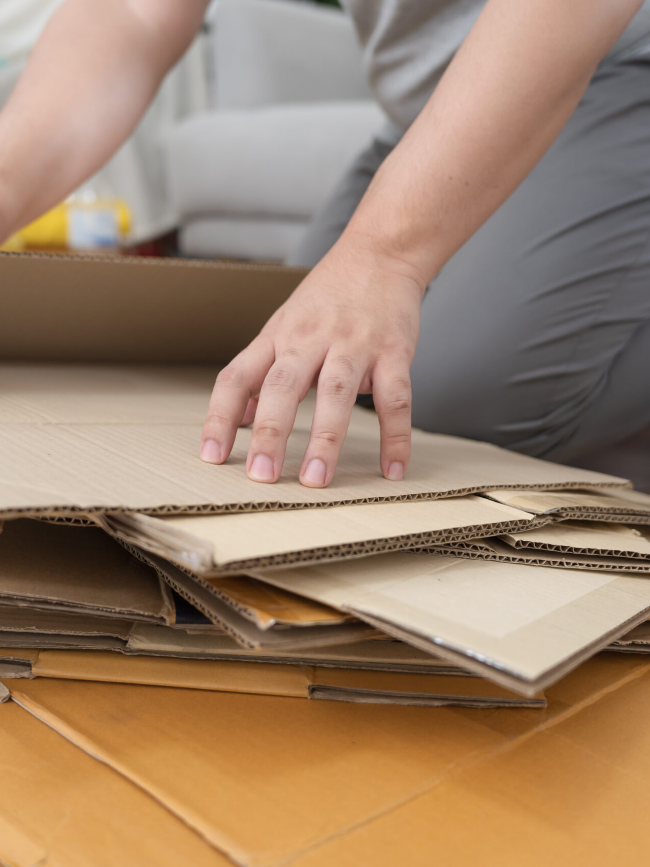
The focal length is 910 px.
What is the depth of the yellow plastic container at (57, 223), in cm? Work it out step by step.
Opposite edges: (1, 245), (127, 236)
Real size ≈ 28.7 cm
Size in the image = √((127 − 1)² + (245 − 236)²) = 126 px
Depth = focal length × real size ÷ size in the image = 910 × 28.7 ÷ 126 = 207.3 cm
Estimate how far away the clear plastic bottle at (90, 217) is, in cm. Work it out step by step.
Opposite edges: (89, 183), (89, 251)
Real size ≈ 14.7 cm
Size in the image = 251 − 183 = 68 px
Depth = focal length × real size ÷ size in the image = 910 × 14.7 ÷ 68 = 196.7 cm
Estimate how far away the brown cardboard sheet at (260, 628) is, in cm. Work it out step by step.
Opposite edges: (129, 546), (384, 637)
Real size ≈ 12.9 cm
Size in the image = √((384 − 129)² + (637 − 546)²) = 271 px
Depth = focal length × real size ÷ size in the image = 910 × 12.9 ÷ 271 = 43.3 cm
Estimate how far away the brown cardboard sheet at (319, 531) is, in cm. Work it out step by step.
Opposite edges: (125, 542), (537, 519)
Real size ≈ 20.3 cm
Size in the image = √((537 − 125)² + (542 − 519)²) = 413 px
Depth = focal length × real size ÷ size in the image = 910 × 20.3 ÷ 413 = 44.7 cm
